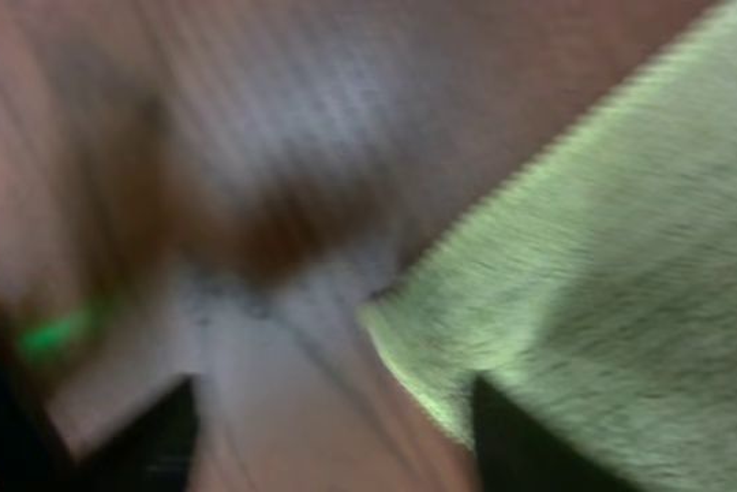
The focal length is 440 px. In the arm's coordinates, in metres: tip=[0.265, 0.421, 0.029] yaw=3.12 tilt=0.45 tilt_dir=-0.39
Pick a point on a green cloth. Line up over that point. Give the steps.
Green cloth: at (584, 295)
Going straight down, the gripper lands at: (380, 334)
Error right in the picture ≈ 0.049 m
Error up in the picture ≈ 0.021 m
Picture right, in the arm's axes = (cos(yaw), sin(yaw)) = (cos(3.12), sin(3.12)) = (-1.000, 0.022)
Picture up, in the arm's axes = (-sin(yaw), cos(yaw)) = (-0.022, -1.000)
Move = error right × picture right + error up × picture up = 0.049 × (-1.000, 0.022) + 0.021 × (-0.022, -1.000) = (-0.049, -0.020) m
New position = tip + move = (0.265, 0.421) + (-0.049, -0.020) = (0.216, 0.401) m
Length of the move = √((-0.049)² + (-0.020)²) = 0.053 m
Lined up already (within 0.02 m)? 0.053 ≥ 0.02, so no
